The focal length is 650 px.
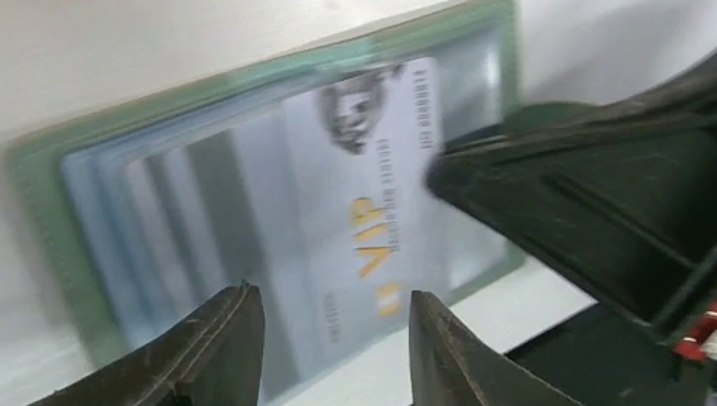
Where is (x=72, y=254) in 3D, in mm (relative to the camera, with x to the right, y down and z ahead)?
(-72, 13, 164)

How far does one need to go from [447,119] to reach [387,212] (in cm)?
3.7

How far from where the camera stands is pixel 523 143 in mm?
196

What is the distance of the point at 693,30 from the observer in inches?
11.03

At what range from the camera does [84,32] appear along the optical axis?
150 millimetres

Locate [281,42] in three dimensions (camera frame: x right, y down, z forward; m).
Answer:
(-0.021, -0.043, 0.178)

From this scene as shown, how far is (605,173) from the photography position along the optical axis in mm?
190

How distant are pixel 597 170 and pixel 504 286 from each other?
0.288ft

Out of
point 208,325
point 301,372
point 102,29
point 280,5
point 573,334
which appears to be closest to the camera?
point 208,325

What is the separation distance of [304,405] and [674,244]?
130mm

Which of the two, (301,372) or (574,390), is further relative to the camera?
(574,390)

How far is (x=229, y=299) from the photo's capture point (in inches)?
5.10

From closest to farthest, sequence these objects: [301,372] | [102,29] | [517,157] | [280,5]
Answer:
1. [102,29]
2. [280,5]
3. [517,157]
4. [301,372]

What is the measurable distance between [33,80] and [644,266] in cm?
17.0

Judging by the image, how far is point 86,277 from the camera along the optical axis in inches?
6.60

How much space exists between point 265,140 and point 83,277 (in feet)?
0.20

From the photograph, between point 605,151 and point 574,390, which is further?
point 574,390

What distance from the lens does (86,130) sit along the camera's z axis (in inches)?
6.14

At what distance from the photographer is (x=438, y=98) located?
0.703ft

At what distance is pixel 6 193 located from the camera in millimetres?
151

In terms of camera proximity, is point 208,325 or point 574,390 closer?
point 208,325

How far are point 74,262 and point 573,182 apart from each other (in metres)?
0.14

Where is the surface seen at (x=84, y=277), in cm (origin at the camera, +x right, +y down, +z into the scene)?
(-7.1, 1.9, 16.7)
